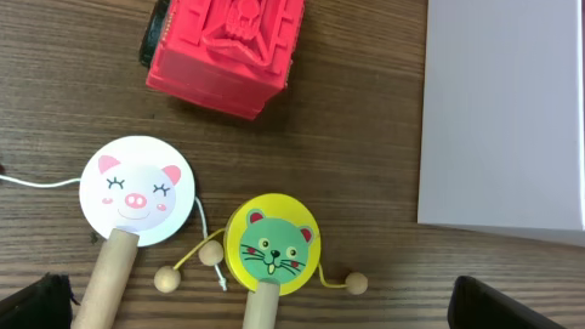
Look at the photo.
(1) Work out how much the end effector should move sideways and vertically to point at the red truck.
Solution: 1.4 centimeters left, 4.9 centimeters up
